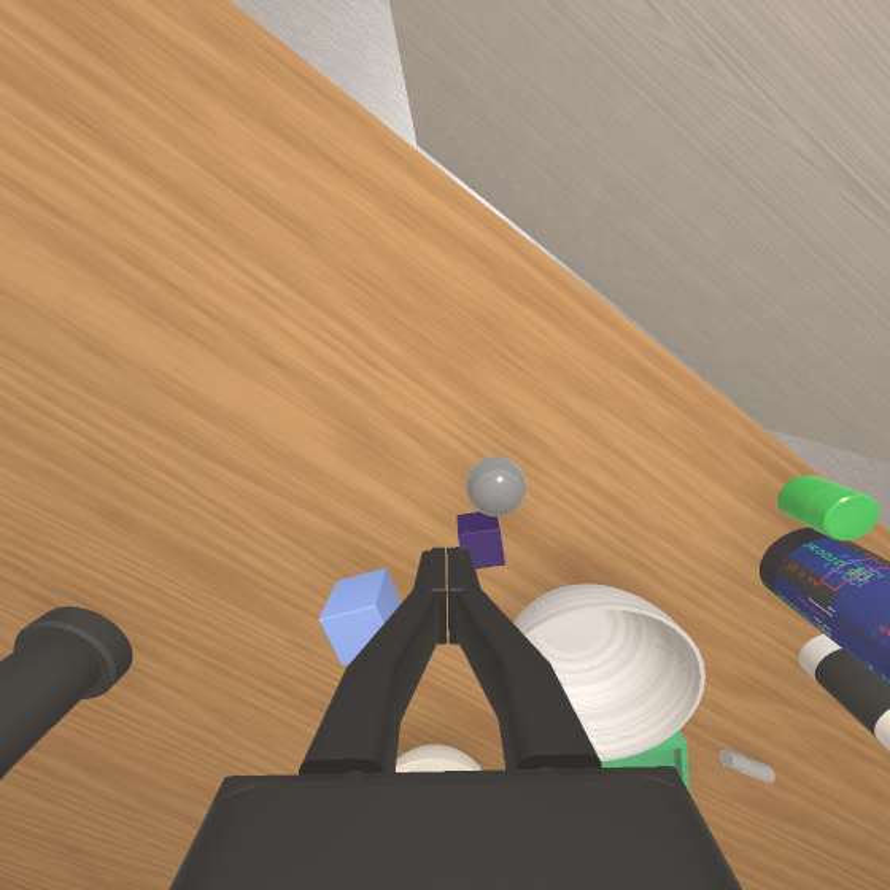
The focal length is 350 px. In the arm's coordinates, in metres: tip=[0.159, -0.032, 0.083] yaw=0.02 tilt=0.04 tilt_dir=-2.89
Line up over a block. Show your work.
Block: pixel (480, 539)
Spot straight below the gripper: (450, 463)
Offset right in the picture ~ 0.022 m
Offset up in the picture ~ -0.047 m
Picture right, in the arm's axes = (cos(yaw), sin(yaw)) = (cos(0.02), sin(0.02)) = (1.000, 0.020)
Picture up, in the arm's axes = (-sin(yaw), cos(yaw)) = (-0.020, 1.000)
Move = offset right * picture right + offset up * picture up = 0.022 * (1.000, 0.020) + (-0.047) * (-0.020, 1.000) = (0.023, -0.047) m
New position = tip + move = (0.159, -0.032) + (0.023, -0.047) = (0.182, -0.079) m
Length of the move = sqrt(0.023**2 + (-0.047)**2) = 0.052 m
Already lined up (within 0.02 m)? 0.052 >= 0.02, so no
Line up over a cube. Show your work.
Cube: pixel (358, 612)
Spot straight below the gripper: (450, 463)
Offset right in the picture ~ -0.068 m
Offset up in the picture ~ -0.099 m
Picture right, in the arm's axes = (cos(yaw), sin(yaw)) = (cos(0.02), sin(0.02)) = (1.000, 0.020)
Picture up, in the arm's axes = (-sin(yaw), cos(yaw)) = (-0.020, 1.000)
Move = offset right * picture right + offset up * picture up = -0.068 * (1.000, 0.020) + (-0.099) * (-0.020, 1.000) = (-0.066, -0.100) m
New position = tip + move = (0.159, -0.032) + (-0.066, -0.100) = (0.093, -0.132) m
Length of the move = sqrt((-0.066)**2 + (-0.100)**2) = 0.120 m
Already lined up (within 0.02 m)? 0.120 >= 0.02, so no
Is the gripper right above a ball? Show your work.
Ball: pixel (496, 487)
Spot straight below the gripper: (450, 463)
Offset right in the picture ~ 0.031 m
Offset up in the picture ~ -0.002 m
Picture right, in the arm's axes = (cos(yaw), sin(yaw)) = (cos(0.02), sin(0.02)) = (1.000, 0.020)
Picture up, in the arm's axes = (-sin(yaw), cos(yaw)) = (-0.020, 1.000)
Move = offset right * picture right + offset up * picture up = 0.031 * (1.000, 0.020) + (-0.002) * (-0.020, 1.000) = (0.031, -0.001) m
New position = tip + move = (0.159, -0.032) + (0.031, -0.001) = (0.190, -0.033) m
Length of the move = sqrt(0.031**2 + (-0.001)**2) = 0.031 m
Lined up (within 0.02 m)? 0.031 >= 0.02, so no
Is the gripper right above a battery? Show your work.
Battery: pixel (746, 765)
Spot straight below the gripper: (450, 463)
Offset right in the picture ~ 0.281 m
Offset up in the picture ~ -0.305 m
Picture right, in the arm's axes = (cos(yaw), sin(yaw)) = (cos(0.02), sin(0.02)) = (1.000, 0.020)
Picture up, in the arm's axes = (-sin(yaw), cos(yaw)) = (-0.020, 1.000)
Move = offset right * picture right + offset up * picture up = 0.281 * (1.000, 0.020) + (-0.305) * (-0.020, 1.000) = (0.287, -0.299) m
New position = tip + move = (0.159, -0.032) + (0.287, -0.299) = (0.446, -0.331) m
Length of the move = sqrt(0.287**2 + (-0.299)**2) = 0.414 m
Lined up (within 0.02 m)? 0.414 >= 0.02, so no
